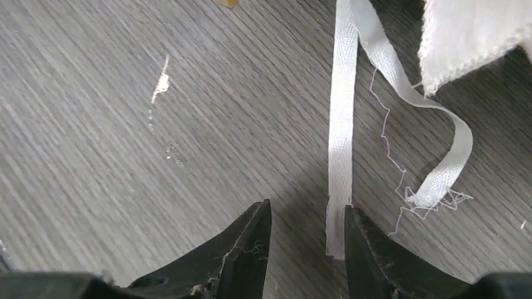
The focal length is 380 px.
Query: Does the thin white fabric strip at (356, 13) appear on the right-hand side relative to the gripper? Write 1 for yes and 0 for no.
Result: 1
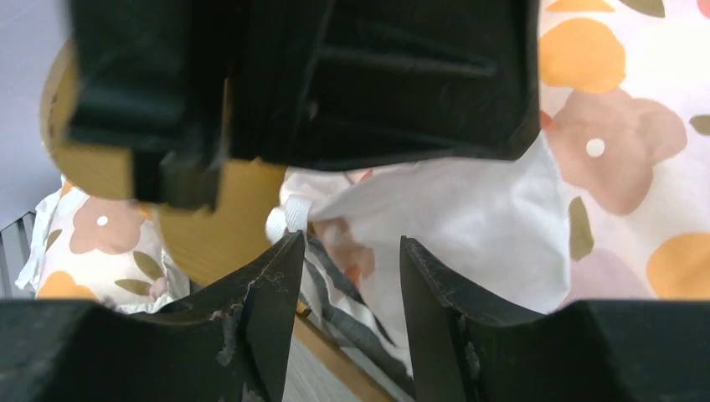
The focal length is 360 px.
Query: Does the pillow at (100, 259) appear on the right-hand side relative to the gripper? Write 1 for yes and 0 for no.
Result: 0
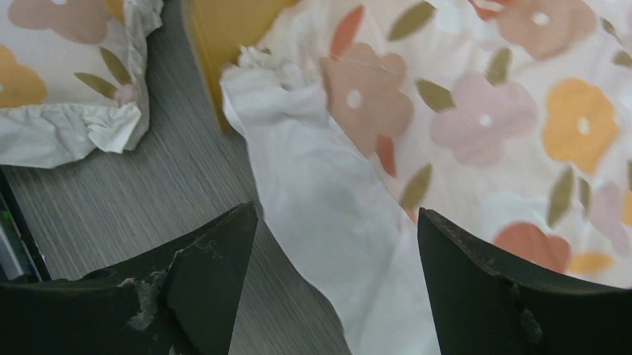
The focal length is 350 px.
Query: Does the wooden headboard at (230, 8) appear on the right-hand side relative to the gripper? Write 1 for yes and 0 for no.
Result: 0
